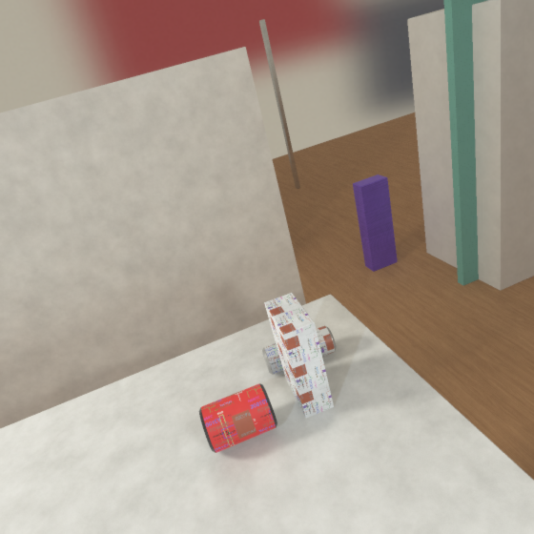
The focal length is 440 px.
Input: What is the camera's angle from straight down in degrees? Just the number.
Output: 64
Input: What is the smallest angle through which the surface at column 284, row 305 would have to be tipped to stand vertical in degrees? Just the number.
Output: 90
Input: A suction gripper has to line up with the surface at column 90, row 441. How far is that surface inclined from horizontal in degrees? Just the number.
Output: 0
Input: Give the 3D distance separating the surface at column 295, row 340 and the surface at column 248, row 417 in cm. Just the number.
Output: 14.1
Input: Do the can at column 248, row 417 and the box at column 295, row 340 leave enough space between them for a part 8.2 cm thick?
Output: No
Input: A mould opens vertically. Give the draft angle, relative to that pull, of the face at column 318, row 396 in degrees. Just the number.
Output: 0
